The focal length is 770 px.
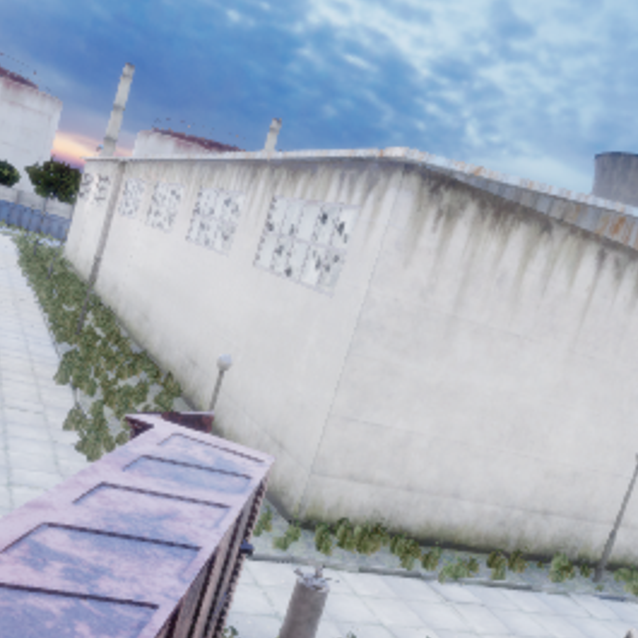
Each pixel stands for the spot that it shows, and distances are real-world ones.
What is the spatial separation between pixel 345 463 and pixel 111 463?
968 centimetres

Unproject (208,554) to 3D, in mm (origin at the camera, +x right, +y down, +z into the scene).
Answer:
(-867, 1850, 5875)

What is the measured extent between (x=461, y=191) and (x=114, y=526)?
12.2 metres

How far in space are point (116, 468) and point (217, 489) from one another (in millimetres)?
1001

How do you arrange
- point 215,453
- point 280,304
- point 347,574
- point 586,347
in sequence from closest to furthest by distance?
point 215,453
point 347,574
point 586,347
point 280,304

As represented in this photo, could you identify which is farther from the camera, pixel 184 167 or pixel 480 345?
pixel 184 167

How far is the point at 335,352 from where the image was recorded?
53.8ft

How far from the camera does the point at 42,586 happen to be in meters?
4.65

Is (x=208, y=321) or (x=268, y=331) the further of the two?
(x=208, y=321)

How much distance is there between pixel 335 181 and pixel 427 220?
10.5ft

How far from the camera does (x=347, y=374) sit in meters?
16.1

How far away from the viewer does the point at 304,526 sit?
1635cm

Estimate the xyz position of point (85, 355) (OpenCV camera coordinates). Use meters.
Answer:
(-8.22, 1.33, 26.76)

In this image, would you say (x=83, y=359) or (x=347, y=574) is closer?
(x=347, y=574)

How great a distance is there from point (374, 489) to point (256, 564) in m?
3.95

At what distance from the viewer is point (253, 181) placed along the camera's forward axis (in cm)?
2384

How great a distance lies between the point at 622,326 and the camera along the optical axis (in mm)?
18834

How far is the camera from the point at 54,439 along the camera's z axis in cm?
1721

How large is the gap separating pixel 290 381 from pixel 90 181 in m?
44.5

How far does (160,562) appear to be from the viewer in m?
5.57

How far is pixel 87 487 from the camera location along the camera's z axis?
6.50 m

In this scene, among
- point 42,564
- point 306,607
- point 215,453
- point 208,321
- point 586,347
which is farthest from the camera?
point 208,321

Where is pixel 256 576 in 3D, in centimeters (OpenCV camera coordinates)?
(-111, 457, 1329)
